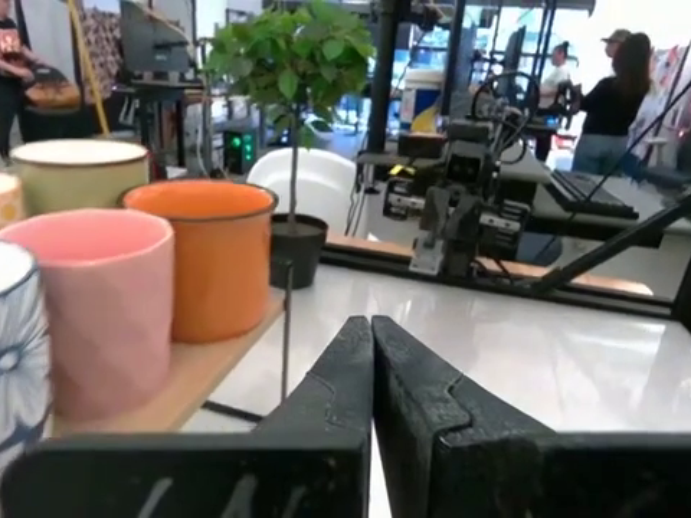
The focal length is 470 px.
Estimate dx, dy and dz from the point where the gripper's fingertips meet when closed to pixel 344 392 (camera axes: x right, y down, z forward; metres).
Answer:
(-0.006, 0.000, -0.040)

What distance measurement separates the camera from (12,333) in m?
0.18

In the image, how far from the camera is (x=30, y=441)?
198 mm

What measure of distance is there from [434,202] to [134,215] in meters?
0.40

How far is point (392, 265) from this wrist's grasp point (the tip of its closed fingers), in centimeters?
78.7

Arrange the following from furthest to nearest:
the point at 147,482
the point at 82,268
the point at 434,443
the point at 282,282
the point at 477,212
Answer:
the point at 282,282 > the point at 477,212 > the point at 82,268 > the point at 434,443 > the point at 147,482

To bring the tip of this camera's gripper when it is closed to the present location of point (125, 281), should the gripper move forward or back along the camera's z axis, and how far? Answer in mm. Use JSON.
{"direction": "forward", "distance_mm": 126}

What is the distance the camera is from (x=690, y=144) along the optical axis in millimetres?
4007

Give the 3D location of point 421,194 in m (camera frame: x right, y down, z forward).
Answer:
(0.101, -0.086, 0.631)

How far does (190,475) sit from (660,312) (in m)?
0.94

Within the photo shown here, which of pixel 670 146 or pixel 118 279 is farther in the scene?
pixel 670 146

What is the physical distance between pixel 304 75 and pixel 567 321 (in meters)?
0.56

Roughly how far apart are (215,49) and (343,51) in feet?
0.58

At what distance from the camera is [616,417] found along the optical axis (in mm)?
534

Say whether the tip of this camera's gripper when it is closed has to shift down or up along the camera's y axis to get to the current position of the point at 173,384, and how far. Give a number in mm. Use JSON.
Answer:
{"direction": "down", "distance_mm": 61}

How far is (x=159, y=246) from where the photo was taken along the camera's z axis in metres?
0.25

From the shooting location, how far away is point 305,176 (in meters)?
1.54

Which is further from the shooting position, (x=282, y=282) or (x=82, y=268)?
(x=282, y=282)

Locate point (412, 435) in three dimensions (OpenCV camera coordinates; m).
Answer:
(0.010, 0.027, 0.072)

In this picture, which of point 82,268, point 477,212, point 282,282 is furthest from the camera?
point 282,282

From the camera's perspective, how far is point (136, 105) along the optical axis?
433.0cm

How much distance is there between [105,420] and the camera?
10.01 inches

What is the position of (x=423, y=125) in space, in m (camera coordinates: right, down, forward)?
(0.230, -0.393, 1.386)

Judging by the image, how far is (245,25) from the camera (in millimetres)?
631

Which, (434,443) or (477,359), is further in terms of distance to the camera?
(477,359)

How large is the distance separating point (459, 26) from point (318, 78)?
72.9cm

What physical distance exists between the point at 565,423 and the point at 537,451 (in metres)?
0.56
